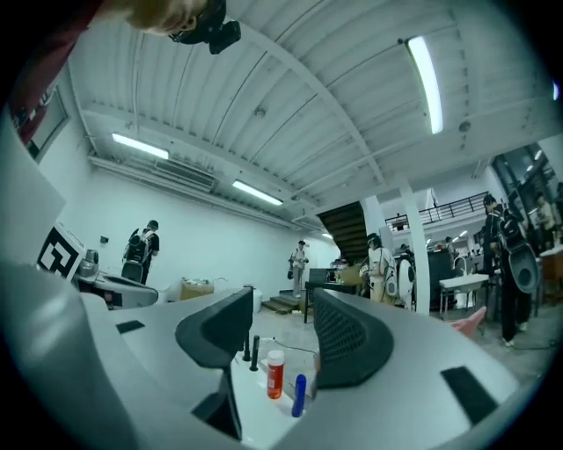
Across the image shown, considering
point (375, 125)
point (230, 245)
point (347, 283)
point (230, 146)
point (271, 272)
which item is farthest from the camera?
point (271, 272)

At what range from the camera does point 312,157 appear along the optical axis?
6.955 feet

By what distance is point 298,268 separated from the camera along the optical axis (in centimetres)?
369.8

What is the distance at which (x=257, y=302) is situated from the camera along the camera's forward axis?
111.33 inches

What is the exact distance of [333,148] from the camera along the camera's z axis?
1891 mm

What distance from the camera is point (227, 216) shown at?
340.1 centimetres

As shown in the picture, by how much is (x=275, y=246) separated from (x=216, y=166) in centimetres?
290.8

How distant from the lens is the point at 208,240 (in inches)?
116.07

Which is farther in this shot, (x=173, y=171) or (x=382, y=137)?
(x=173, y=171)

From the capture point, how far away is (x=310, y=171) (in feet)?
8.08

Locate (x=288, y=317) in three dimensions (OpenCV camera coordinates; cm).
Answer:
(8.6, 215.5, 258.5)

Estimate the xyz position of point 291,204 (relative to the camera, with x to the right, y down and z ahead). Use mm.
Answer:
(184, -499, 3718)

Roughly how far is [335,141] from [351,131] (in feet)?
1.21

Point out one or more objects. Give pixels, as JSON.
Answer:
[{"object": "red bottle", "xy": [274, 373]}]

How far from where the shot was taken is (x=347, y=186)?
2.78m

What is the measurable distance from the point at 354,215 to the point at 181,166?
168.41 inches

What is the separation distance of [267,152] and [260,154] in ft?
0.45

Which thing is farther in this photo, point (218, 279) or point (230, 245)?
point (230, 245)
